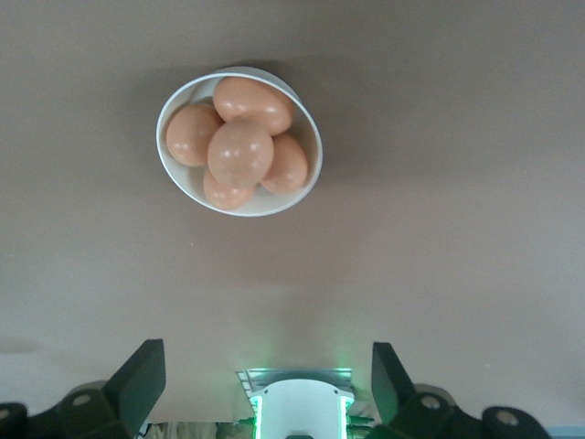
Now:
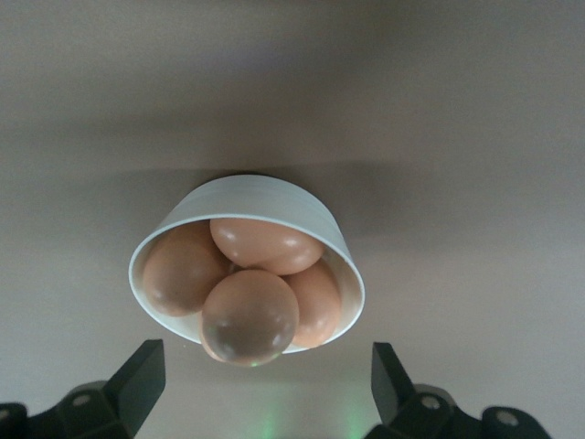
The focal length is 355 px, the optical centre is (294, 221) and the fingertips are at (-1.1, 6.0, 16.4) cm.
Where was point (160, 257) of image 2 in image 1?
[178, 119]
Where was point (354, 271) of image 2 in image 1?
[315, 134]
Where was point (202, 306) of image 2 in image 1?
[206, 158]
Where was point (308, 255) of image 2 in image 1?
[282, 121]
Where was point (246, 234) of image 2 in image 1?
[238, 96]
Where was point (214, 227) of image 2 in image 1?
[216, 95]
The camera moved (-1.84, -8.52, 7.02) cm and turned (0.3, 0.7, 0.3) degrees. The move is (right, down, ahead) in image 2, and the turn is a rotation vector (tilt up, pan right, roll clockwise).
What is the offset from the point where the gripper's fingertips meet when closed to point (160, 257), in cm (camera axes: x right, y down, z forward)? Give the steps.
Same point in image 1: (178, 119)
Lens distortion: small
Corrected for the turn = (178, 119) rotated by (-0.3, -0.7, -0.3) degrees = (173, 121)
Parallax in y = 121 - 257 = -136 px
Pixels from centre = 121 - 221 = -100 px
Depth = (focal length * move down - pixels from centre * move ahead) / parallax = (355 * (-8.52) - (-100) * 7.02) / (-136) = (-3024.6 - (-702)) / (-136) = -2322.6 / (-136) = 17.1 cm
Right of the camera = (x - centre x) * depth / focal length = (160 - 294) * 17.1 / 355 = -6.5 cm
Down from the camera = (y - centre y) * depth / focal length = (257 - 221) * 17.1 / 355 = 1.7 cm
From the fingertips = (right, down, depth) - fingertips = (-6.5, 1.7, 17.1) - (-1.1, 6.0, 16.4) = (-5.4, -4.3, 0.7) cm
Would closing now pinch that exact spot? no
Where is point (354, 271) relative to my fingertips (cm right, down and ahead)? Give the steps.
Same point in image 1: (315, 134)
Lens distortion: small
Corrected for the turn = (315, 134) rotated by (-0.3, -0.7, -0.3) degrees = (310, 136)
Parallax in y = 136 - 271 = -135 px
Pixels from centre = 136 - 221 = -85 px
Depth = (focal length * move down - pixels from centre * move ahead) / parallax = (355 * (-8.52) - (-85) * 7.02) / (-135) = (-3024.6 - (-596.7)) / (-135) = -2427.9 / (-135) = 18.0 cm
Right of the camera = (x - centre x) * depth / focal length = (354 - 294) * 18.0 / 355 = 3.0 cm
Down from the camera = (y - centre y) * depth / focal length = (271 - 221) * 18.0 / 355 = 2.5 cm
From the fingertips = (right, down, depth) - fingertips = (3.0, 2.5, 18.0) - (-1.1, 6.0, 16.4) = (4.1, -3.5, 1.6) cm
Would closing now pinch that exact spot? no
